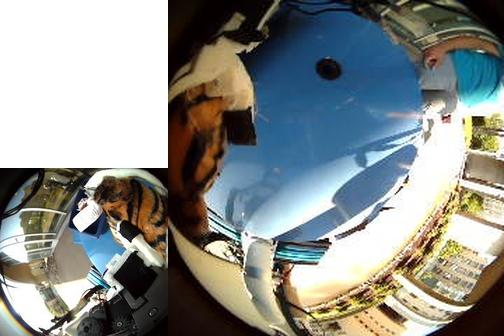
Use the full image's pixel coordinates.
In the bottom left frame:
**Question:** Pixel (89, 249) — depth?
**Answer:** 354 mm

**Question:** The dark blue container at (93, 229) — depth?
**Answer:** 295 mm

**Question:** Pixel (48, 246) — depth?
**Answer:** 2986 mm

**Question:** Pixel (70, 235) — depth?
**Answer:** 1864 mm

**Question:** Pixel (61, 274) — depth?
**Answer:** 3326 mm

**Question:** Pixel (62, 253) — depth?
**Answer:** 2562 mm

